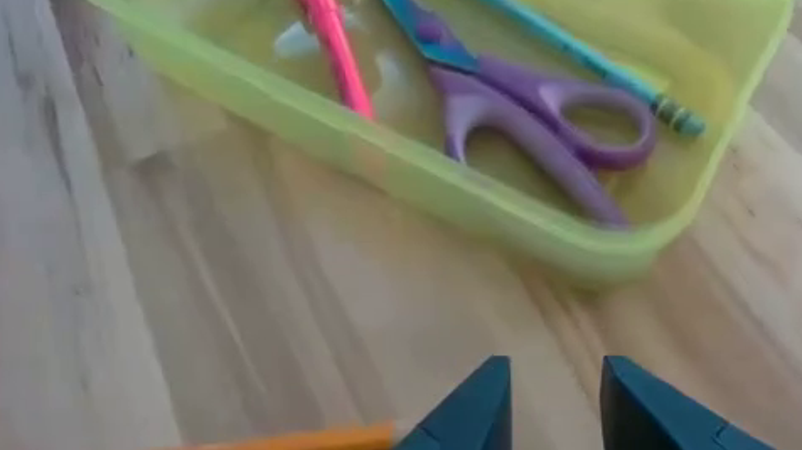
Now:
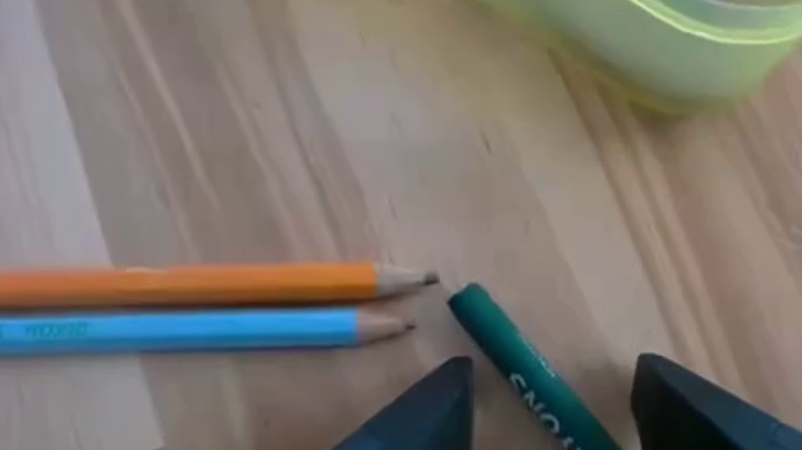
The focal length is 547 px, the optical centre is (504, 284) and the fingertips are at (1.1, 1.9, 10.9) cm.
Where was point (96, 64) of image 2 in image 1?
[172, 295]
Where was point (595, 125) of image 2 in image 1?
[544, 303]
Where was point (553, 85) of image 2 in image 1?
[508, 278]
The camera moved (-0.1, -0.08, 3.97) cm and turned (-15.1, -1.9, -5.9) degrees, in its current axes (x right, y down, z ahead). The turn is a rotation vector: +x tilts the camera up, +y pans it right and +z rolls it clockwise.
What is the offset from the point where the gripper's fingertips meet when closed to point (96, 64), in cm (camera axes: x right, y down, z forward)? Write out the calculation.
Match in image 1: (172, 295)
Lens distortion: small
With the camera's turn undone = (172, 295) rotated by (15.1, 1.9, 5.9) degrees = (192, 115)
Shift in x = 192 − 96 = 96 px
Pixels from centre = 192 − 504 = -312 px
Depth = (focal length × move right − pixels from centre × move ahead) ÷ shift = (547 × (-0.1) − (-312) × 3.97) ÷ 96 = (-54.7 − (-1238.64)) ÷ 96 = 1183.94 ÷ 96 = 12.3 cm
Right of the camera ≈ -9.3 cm
Down from the camera ≈ -5.0 cm
Offset = (right, down, depth) − fingertips = (-9.3, -5.0, 12.3) − (1.1, 1.9, 10.9) = (-10.4, -6.9, 1.4) cm
Would the fingertips close on that exact spot? no
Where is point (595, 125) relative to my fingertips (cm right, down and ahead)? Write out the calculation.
Match in image 1: (544, 303)
Lens distortion: small
With the camera's turn undone = (544, 303) rotated by (15.1, 1.9, 5.9) degrees = (569, 162)
Shift in y = 162 − 125 = 37 px
Pixels from centre = 162 − 284 = -122 px
Depth = (focal length × move down − pixels from centre × move ahead) ÷ shift = (547 × (-0.08) − (-122) × 3.97) ÷ 37 = (-43.76 − (-484.34)) ÷ 37 = 440.58 ÷ 37 = 11.9 cm
Right of the camera = (x − centre x) × depth ÷ focal length = (595 − 504) × 11.9 ÷ 547 = 2.0 cm
Down from the camera = (y − centre y) × depth ÷ focal length = (125 − 284) × 11.9 ÷ 547 = -3.5 cm
Offset = (right, down, depth) − fingertips = (2.0, -3.5, 11.9) − (1.1, 1.9, 10.9) = (0.9, -5.4, 1.0) cm
Would the fingertips close on that exact spot? no
